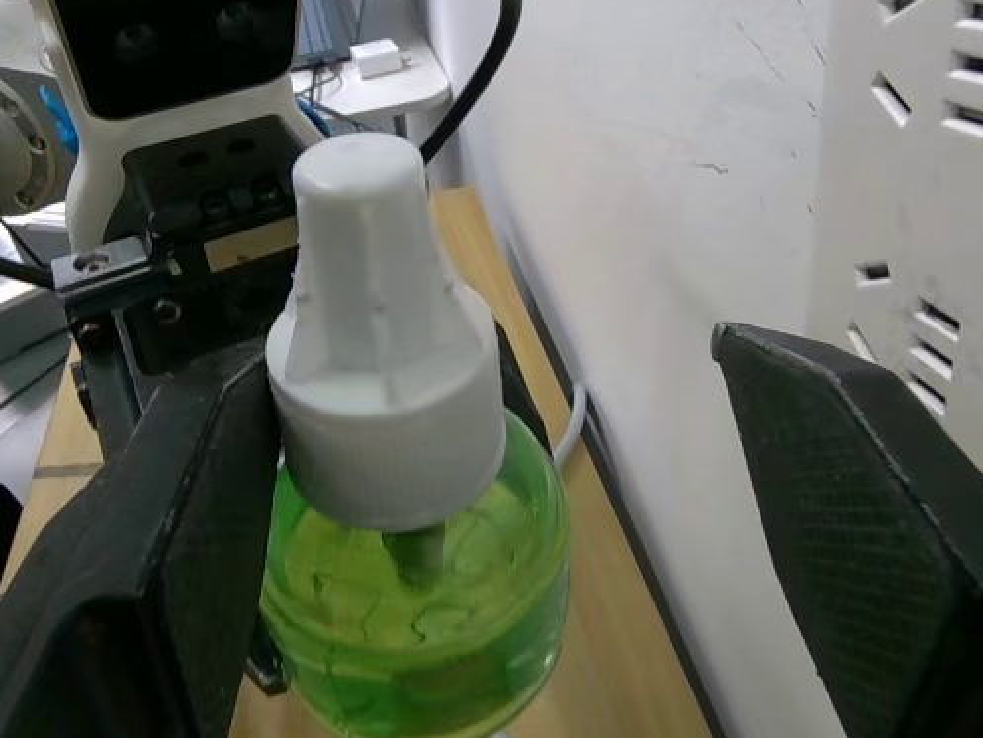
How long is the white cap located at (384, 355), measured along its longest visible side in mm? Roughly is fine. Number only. 47
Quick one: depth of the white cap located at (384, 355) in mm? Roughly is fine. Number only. 87
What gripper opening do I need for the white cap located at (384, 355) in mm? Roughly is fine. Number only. 27
